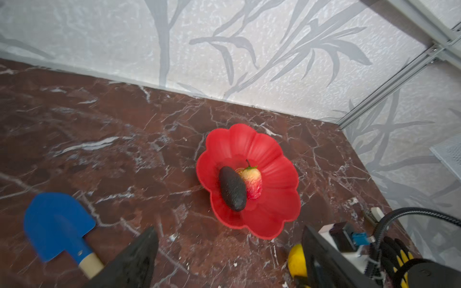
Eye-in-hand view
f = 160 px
If the image were mirrored left to right before planning, on which side, left or right, would the blue shovel appear? right
If I push the blue shovel from its left side, will it move away from the centre or toward the centre of the photo? toward the centre
